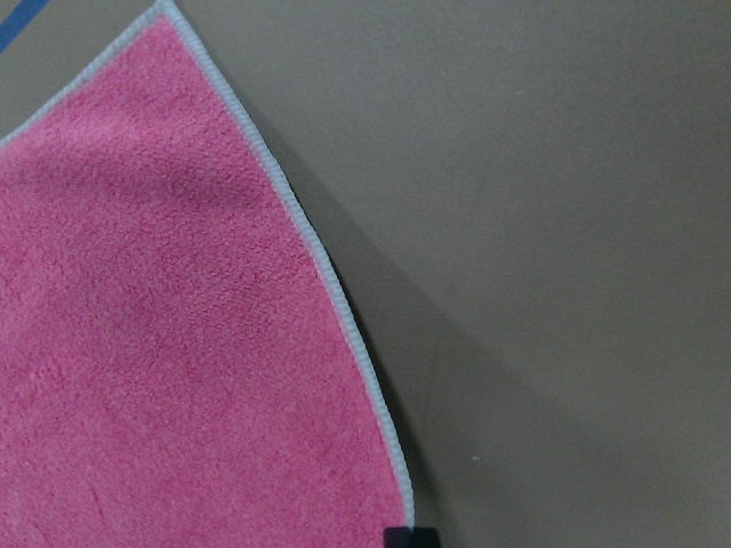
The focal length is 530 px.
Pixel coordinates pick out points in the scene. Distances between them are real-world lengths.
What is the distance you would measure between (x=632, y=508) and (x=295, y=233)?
0.16 metres

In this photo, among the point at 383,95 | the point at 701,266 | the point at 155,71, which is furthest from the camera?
the point at 155,71

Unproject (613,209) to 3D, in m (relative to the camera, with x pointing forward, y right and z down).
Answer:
(0.181, 0.085, -0.022)

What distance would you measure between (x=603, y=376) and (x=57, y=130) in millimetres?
246

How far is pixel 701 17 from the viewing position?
0.561ft

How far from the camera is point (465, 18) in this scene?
0.19 m

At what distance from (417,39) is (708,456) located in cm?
17.8

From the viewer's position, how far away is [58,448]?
239 millimetres

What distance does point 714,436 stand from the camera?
177 mm

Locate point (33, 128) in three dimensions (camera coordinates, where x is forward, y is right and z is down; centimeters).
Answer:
(23.6, -14.9, -6.5)

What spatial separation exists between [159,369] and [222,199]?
77mm

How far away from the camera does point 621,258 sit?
0.18m

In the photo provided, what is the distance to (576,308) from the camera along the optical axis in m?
0.19

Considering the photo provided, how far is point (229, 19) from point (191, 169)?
6.2 centimetres

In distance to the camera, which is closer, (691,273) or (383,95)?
(691,273)

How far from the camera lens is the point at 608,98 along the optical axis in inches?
7.06

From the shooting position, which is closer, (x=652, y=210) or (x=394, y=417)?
(x=652, y=210)

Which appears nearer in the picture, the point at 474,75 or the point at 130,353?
the point at 474,75

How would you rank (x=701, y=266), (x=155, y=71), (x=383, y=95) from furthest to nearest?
(x=155, y=71), (x=383, y=95), (x=701, y=266)

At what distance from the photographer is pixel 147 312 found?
223mm

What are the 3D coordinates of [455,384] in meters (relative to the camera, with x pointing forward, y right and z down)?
(0.198, 0.033, 0.042)

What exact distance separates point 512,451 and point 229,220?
140 mm

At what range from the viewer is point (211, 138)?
0.21 metres
